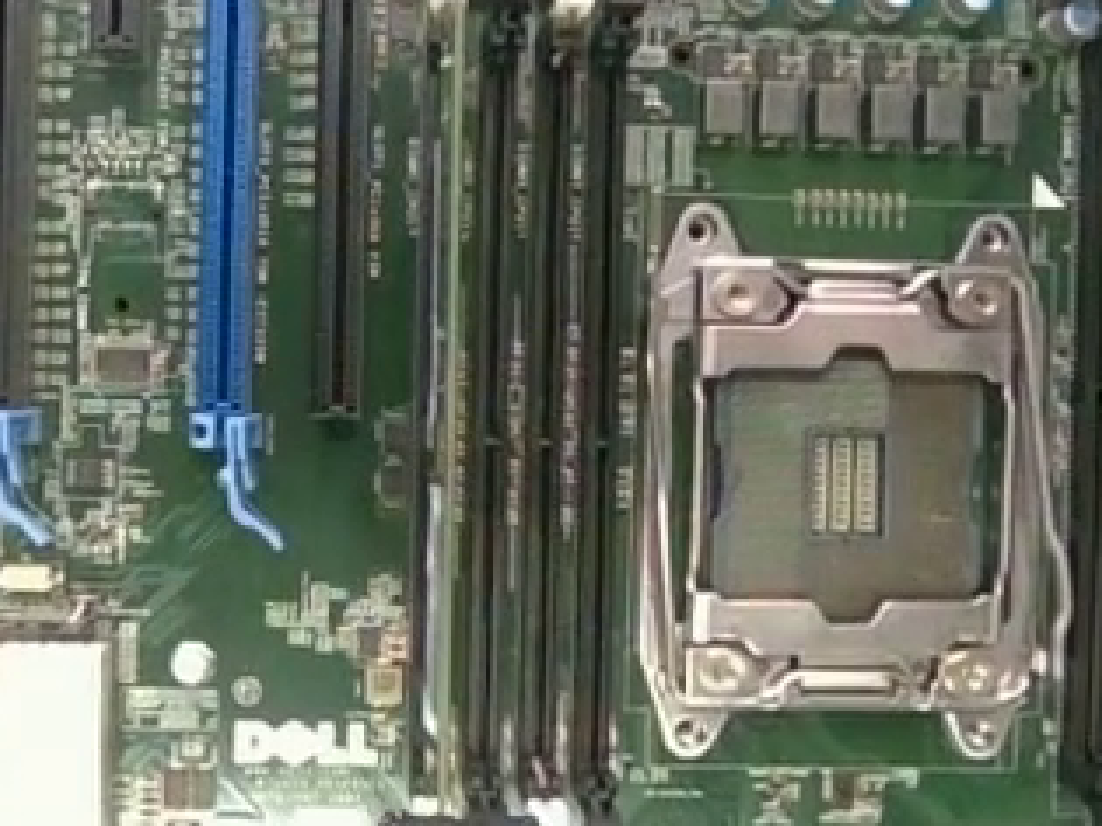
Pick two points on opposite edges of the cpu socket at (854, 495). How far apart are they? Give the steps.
Physical size ≈ 8.3 cm
Edge pixels: (852, 707), (857, 262)
Size in pixels = √((857 − 852)² + (707 − 262)²) = 445 px
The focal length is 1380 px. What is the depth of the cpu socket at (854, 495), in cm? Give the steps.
Distance from the camera = focal length × physical size ÷ size in pixels = 1380 × 8.3 ÷ 445 = 25.7 cm
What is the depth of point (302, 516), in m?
0.26
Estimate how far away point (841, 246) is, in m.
0.26
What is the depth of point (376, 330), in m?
0.26
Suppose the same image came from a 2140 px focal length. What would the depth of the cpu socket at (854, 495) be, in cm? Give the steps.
Distance from the camera = focal length × physical size ÷ size in pixels = 2140 × 8.3 ÷ 445 = 39.9 cm
